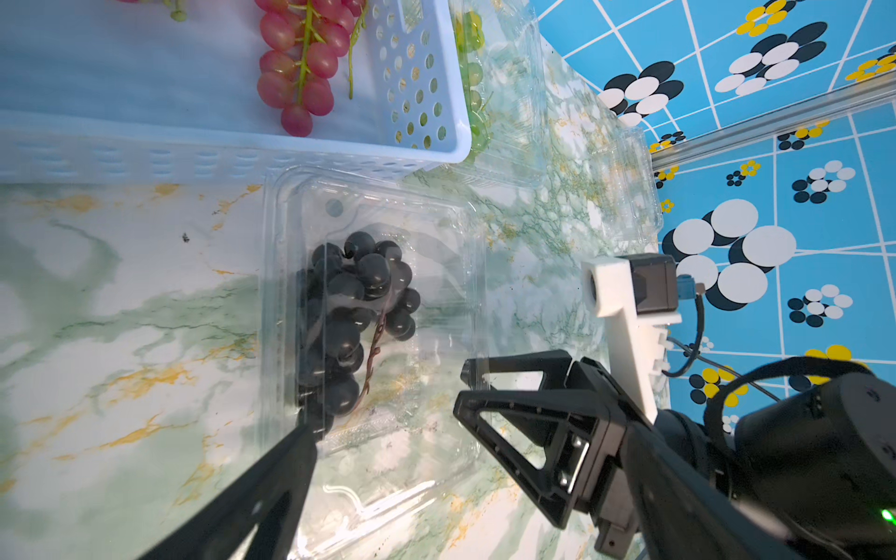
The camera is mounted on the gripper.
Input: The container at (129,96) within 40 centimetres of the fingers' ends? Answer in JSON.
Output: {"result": true}
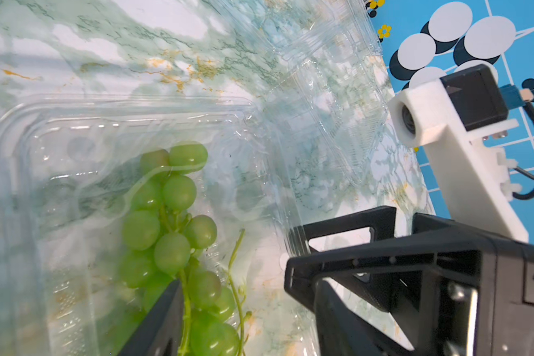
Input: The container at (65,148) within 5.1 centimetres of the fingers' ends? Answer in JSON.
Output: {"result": false}
